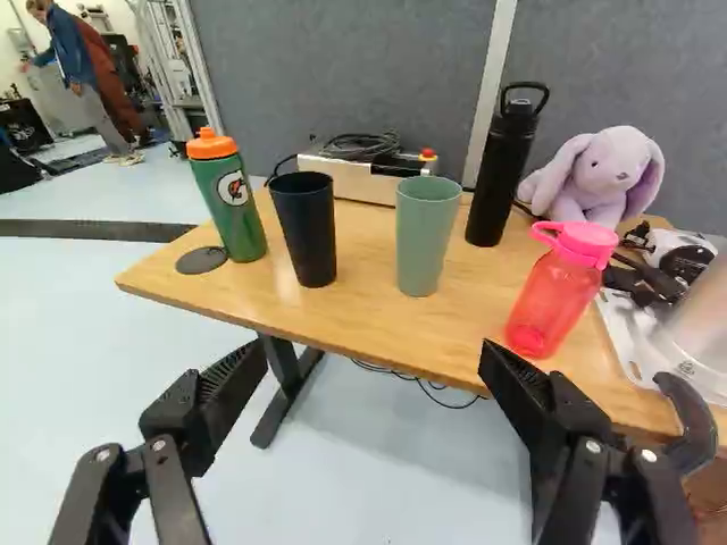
When swapping the black cup at <303, 229> and the light green cup at <427, 232>, which object travels toward the left of the frame: the black cup at <303, 229> or the light green cup at <427, 232>?
(A) the light green cup (B) the black cup
(A)
Suppose a light puff of air blows the light green cup at <427, 232> slightly toward the camera's right. Do the light green cup at <427, 232> and the black cup at <303, 229> end up closer together or further apart?
(A) closer together (B) further apart
(B)
